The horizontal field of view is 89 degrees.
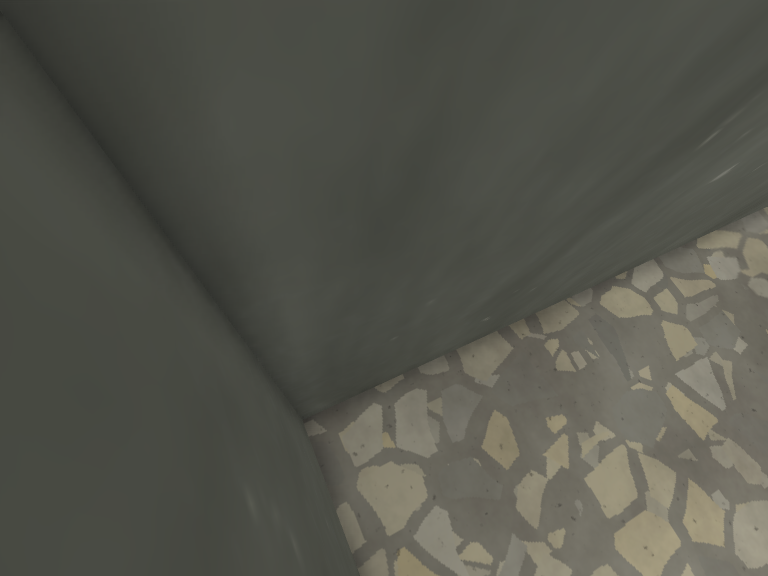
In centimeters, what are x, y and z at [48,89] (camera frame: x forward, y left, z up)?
(9.8, 8.4, 5.0)

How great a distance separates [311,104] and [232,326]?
18.2 centimetres

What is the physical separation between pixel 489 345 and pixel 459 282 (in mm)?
561

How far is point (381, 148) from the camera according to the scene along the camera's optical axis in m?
0.184

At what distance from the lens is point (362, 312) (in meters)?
0.383

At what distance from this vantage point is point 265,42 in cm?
11.8

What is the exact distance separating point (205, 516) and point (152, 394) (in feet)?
0.105

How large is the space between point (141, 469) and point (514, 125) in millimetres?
223

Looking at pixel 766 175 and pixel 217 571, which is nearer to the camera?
pixel 217 571

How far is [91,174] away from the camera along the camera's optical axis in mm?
105

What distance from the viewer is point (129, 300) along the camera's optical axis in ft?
0.320

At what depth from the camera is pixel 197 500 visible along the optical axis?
0.091m

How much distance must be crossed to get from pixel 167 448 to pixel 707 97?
16.00 inches

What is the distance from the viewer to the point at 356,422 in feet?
2.781

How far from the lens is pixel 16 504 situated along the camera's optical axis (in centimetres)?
4.2

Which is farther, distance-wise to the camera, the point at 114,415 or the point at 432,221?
the point at 432,221

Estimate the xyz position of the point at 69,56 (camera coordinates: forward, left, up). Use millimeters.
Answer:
(100, 80, 59)

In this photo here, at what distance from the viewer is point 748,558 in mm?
819

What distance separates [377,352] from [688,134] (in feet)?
1.413

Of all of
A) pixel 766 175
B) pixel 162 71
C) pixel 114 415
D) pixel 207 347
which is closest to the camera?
pixel 114 415

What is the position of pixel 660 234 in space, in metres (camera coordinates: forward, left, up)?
(0.784, -0.556, 0.108)

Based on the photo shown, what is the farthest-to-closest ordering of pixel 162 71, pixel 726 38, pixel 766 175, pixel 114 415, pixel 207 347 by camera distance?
1. pixel 766 175
2. pixel 726 38
3. pixel 207 347
4. pixel 162 71
5. pixel 114 415

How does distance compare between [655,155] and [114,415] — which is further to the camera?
[655,155]
